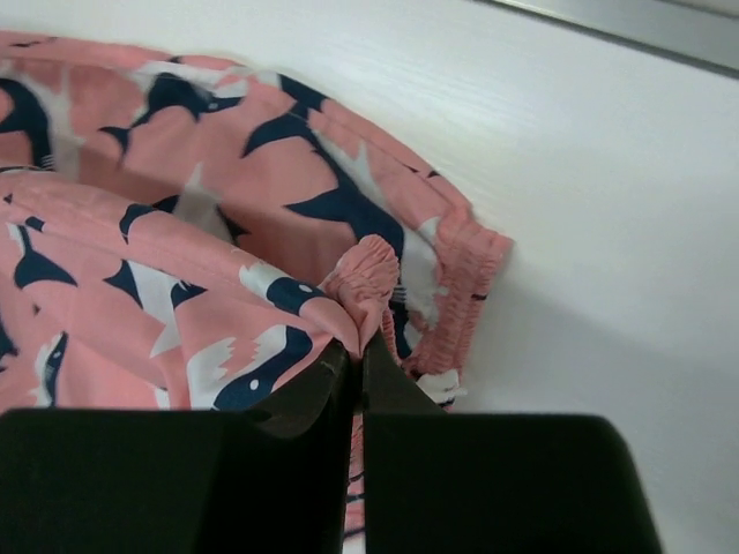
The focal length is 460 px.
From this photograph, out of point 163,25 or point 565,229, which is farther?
point 163,25

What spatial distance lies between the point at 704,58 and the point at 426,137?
14.0 centimetres

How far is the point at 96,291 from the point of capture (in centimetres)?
26.0

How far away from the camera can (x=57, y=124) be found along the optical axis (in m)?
0.323

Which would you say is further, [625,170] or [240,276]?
[625,170]

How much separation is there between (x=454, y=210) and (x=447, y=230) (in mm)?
12

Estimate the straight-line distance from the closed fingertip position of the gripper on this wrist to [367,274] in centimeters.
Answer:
2.5

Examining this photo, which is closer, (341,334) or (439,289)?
(341,334)

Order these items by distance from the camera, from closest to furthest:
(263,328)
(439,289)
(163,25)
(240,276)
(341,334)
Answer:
(341,334) → (240,276) → (263,328) → (439,289) → (163,25)

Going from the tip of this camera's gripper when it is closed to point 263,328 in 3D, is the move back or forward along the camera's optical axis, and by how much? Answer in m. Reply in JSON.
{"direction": "forward", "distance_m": 0.066}

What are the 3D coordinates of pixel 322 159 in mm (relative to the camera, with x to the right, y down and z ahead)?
(-31, -71, 267)

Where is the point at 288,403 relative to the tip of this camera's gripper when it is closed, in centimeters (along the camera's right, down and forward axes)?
(-1.0, 0.3, -6.6)

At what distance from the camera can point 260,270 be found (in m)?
0.174

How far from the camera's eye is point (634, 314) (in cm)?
22.9

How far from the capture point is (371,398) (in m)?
0.085

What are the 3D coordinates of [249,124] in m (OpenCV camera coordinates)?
(-0.079, -0.099, 0.283)

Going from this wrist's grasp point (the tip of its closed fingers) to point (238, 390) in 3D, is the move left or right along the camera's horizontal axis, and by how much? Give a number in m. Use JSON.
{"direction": "left", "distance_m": 0.059}

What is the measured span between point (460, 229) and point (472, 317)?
0.049 m

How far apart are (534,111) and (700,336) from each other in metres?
0.141

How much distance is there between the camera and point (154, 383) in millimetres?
257

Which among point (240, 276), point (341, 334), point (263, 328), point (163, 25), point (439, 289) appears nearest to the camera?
point (341, 334)

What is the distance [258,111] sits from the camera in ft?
0.927

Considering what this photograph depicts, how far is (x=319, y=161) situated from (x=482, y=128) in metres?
0.094

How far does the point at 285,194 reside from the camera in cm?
26.8

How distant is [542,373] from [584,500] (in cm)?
22.9

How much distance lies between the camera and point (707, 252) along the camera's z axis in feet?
0.716

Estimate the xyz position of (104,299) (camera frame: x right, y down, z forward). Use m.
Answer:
(-0.155, 0.010, 0.258)
